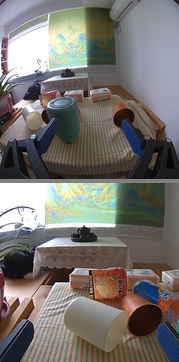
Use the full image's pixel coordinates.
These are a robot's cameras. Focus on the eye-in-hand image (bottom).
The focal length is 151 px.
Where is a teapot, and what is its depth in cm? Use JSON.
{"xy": [83, 232], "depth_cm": 131.7}
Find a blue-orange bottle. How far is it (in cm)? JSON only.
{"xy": [159, 298], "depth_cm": 30.5}
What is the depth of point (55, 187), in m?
1.525
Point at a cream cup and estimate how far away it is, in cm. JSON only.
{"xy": [95, 322], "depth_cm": 22.1}
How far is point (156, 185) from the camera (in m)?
1.508
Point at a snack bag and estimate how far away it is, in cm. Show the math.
Pixel: (108, 283)
Opposite edges: (89, 284), (127, 283)
Apparent size = √((127 − 89)² + (284 − 283)²) = 38 px
Physical size ≈ 9.5 cm
Distance from the camera = focal length × physical size ÷ apparent size = 151 × 9.5 ÷ 38 = 37.8 cm
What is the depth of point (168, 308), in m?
0.276
